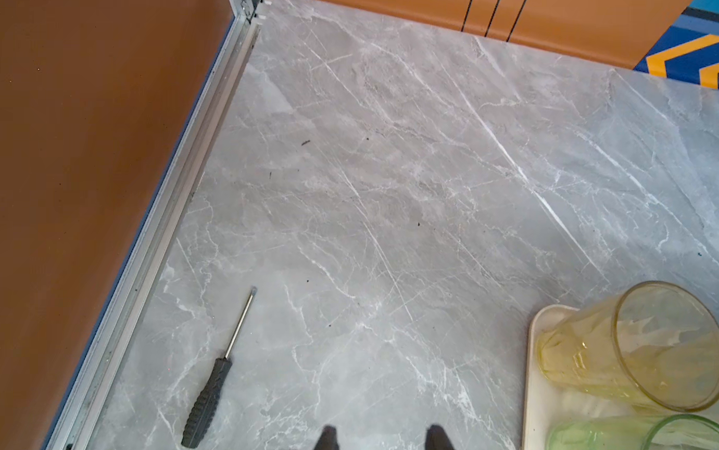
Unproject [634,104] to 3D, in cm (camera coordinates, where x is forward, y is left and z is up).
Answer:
(48.7, -39.7, 16.2)

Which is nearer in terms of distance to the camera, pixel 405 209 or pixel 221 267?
pixel 221 267

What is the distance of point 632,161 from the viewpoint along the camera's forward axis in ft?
1.477

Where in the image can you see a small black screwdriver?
(215,390)

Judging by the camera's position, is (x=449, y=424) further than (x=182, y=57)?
No

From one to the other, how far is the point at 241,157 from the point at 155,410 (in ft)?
0.880

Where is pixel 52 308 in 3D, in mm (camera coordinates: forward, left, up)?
(355, 293, -77)

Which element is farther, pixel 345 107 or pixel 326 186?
pixel 345 107

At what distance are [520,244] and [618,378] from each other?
0.641ft

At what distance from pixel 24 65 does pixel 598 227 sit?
58.1cm

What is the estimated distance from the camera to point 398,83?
493mm

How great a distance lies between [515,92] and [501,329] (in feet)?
1.030

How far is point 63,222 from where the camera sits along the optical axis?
35.2 cm

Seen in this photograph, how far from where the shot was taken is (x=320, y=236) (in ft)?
1.333

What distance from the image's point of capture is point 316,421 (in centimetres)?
33.4

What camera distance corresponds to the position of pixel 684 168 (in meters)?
0.447

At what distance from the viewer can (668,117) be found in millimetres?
479

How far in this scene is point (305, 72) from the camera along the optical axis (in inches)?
19.56
